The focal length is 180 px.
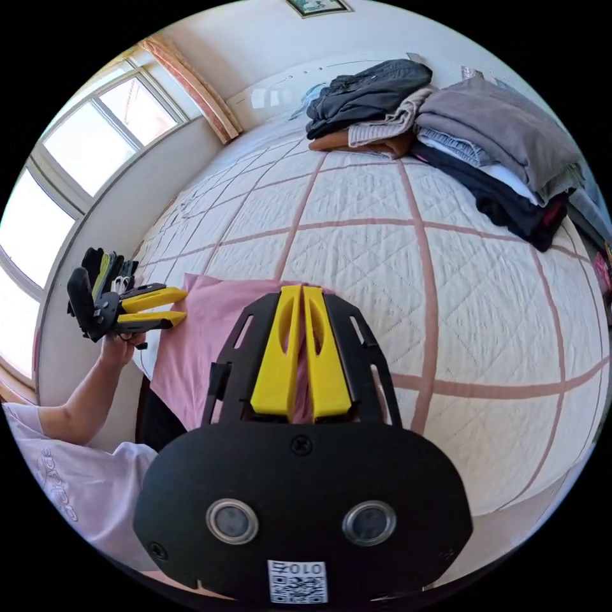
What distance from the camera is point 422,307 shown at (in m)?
0.162

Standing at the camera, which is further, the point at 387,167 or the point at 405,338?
the point at 387,167

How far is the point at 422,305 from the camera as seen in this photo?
0.535 ft

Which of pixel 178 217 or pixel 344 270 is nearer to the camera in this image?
pixel 344 270

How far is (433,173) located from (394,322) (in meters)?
0.331

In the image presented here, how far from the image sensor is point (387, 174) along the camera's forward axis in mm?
266

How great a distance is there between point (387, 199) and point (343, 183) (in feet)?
0.351

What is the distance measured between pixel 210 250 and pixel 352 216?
1.043ft

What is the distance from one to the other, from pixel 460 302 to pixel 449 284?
0.024 meters

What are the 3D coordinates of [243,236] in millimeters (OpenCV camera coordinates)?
(-128, -154, 333)

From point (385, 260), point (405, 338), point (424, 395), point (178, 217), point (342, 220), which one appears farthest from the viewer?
point (178, 217)

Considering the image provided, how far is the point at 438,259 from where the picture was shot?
0.571 ft

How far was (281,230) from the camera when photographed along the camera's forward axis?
0.964ft

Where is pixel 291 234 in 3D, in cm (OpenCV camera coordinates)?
(-2.5, -12.8, 27.9)

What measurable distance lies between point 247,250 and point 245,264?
0.035 m

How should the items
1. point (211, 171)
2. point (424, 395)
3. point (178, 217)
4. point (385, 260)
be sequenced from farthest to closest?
point (211, 171) > point (178, 217) > point (385, 260) > point (424, 395)

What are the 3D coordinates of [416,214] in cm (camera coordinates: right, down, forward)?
(16.1, -14.3, 21.1)

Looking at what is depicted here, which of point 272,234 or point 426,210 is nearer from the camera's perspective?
point 426,210

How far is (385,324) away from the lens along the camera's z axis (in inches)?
6.75

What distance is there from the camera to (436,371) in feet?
0.445

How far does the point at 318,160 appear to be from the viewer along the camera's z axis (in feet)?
1.258

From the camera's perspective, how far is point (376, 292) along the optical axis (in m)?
0.188

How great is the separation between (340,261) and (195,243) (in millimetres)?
430
